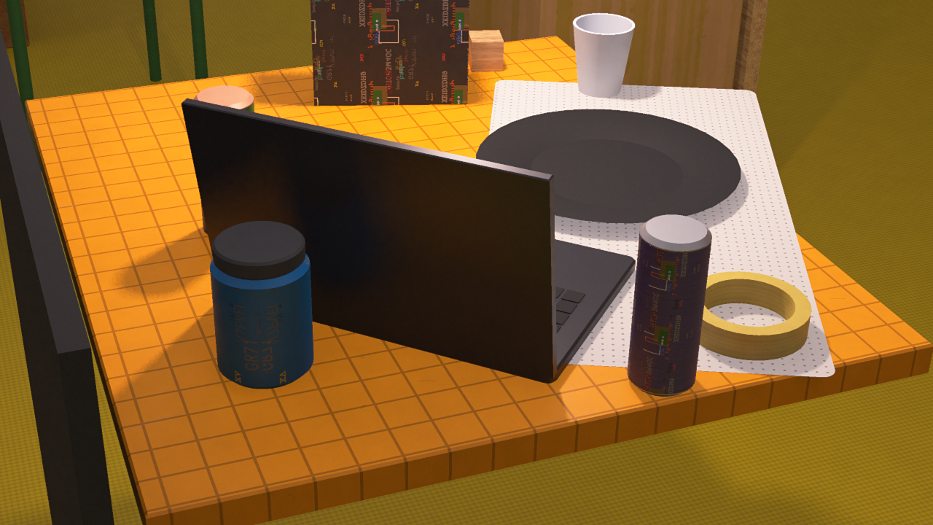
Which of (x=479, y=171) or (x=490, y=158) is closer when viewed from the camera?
(x=479, y=171)

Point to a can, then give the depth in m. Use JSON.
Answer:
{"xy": [668, 304], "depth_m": 1.050}

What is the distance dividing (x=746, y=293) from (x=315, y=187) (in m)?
0.385

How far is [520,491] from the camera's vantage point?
2147mm

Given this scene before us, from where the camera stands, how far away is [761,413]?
2333 millimetres

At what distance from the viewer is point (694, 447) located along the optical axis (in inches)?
88.60

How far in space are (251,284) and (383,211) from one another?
11.2 centimetres

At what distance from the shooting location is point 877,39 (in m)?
3.863

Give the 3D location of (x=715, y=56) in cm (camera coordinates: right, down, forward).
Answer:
(47.1, -39.0, 270.3)

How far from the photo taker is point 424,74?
1560 millimetres

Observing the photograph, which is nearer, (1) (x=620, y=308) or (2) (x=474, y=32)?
(1) (x=620, y=308)

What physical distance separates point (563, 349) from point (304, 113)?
54.5cm

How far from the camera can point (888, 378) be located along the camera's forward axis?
1167mm

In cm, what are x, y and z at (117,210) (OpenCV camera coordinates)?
(-32.9, -4.9, 134.7)

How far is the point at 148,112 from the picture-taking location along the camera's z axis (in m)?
1.546

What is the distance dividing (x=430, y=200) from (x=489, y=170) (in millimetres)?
61

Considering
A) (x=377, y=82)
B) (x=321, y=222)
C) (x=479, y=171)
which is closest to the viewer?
(x=479, y=171)

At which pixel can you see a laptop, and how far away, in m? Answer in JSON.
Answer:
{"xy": [411, 238], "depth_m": 1.073}

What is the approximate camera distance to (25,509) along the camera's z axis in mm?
2090
